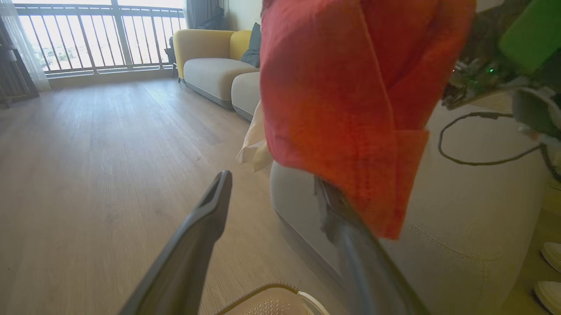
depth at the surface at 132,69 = 2.88 m
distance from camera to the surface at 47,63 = 2.38 m
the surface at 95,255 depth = 0.65 m
